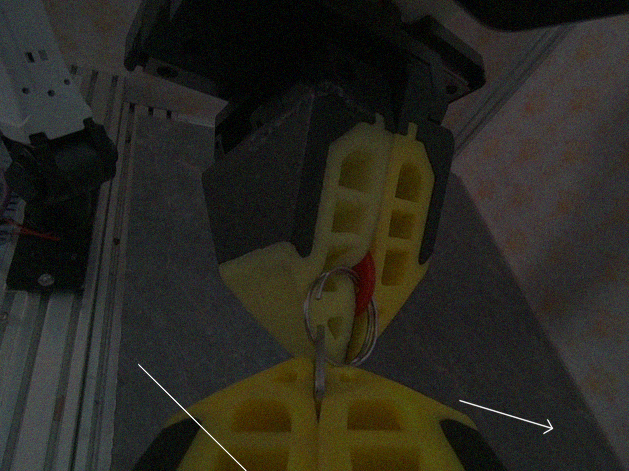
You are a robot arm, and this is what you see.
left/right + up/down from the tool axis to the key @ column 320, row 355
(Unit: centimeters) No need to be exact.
To center the key @ column 320, row 355 on the tool axis, the gripper moves 0 cm right and 1 cm up.

